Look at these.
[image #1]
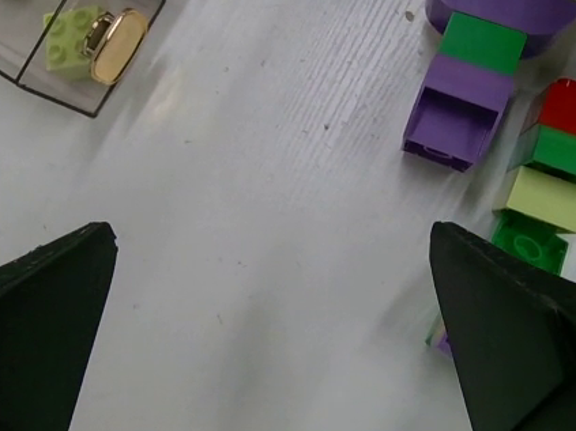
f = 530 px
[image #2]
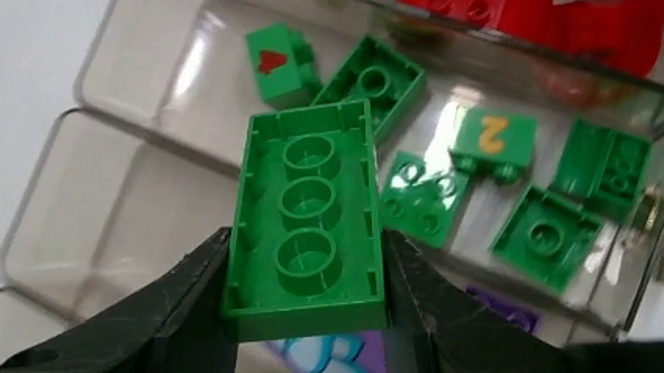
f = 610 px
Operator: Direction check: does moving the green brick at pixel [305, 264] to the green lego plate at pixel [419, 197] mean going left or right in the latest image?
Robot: right
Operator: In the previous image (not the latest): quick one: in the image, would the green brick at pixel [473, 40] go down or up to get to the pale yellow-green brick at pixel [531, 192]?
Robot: down
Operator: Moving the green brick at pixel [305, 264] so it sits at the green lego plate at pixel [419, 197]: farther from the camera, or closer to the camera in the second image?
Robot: farther
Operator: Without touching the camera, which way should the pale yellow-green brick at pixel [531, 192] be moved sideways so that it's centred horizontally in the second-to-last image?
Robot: left
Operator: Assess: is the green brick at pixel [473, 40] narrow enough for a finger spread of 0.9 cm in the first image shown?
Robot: No
